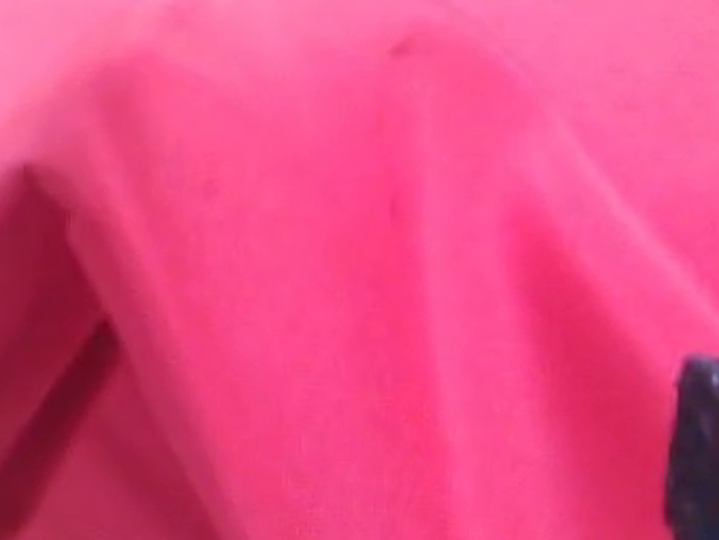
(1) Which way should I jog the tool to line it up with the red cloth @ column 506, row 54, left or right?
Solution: right
